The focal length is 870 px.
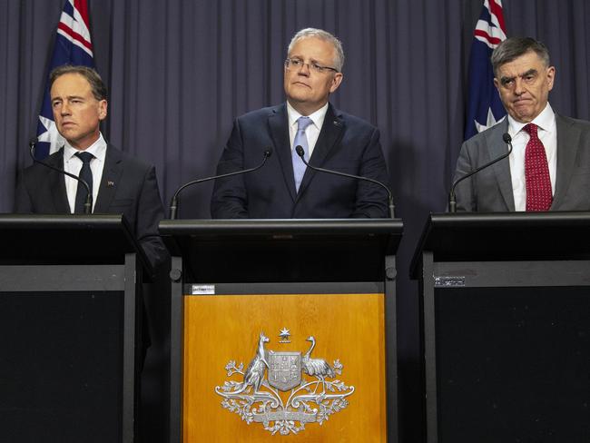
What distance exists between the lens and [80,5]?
4.15 meters

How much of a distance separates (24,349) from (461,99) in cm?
256

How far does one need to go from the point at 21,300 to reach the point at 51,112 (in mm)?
1866

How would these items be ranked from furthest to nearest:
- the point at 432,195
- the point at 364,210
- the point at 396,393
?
the point at 432,195, the point at 364,210, the point at 396,393

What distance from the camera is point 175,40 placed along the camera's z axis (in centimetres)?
421

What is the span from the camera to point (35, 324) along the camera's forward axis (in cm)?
238

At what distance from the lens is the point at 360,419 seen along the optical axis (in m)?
2.30

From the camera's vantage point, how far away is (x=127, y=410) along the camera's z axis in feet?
7.66

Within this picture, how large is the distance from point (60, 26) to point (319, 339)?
248 centimetres

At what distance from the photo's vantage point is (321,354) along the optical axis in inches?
91.3

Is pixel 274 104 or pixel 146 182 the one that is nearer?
pixel 146 182

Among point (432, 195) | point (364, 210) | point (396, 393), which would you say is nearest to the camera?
point (396, 393)

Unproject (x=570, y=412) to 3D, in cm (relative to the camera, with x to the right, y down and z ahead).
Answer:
(72, 50, 228)

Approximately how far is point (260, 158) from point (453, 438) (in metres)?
1.38

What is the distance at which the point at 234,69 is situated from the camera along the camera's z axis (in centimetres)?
422

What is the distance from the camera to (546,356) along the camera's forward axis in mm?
2301

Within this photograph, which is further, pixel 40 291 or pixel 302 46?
pixel 302 46

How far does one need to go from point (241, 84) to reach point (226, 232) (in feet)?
6.86

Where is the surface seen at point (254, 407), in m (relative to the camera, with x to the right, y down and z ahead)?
(-0.11, 0.49, 2.30)

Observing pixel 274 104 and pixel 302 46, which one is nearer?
pixel 302 46

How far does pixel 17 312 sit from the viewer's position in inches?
93.8

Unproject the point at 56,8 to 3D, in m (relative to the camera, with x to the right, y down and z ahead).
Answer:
(-1.15, -1.03, 4.23)

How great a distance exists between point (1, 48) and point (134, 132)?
762 mm
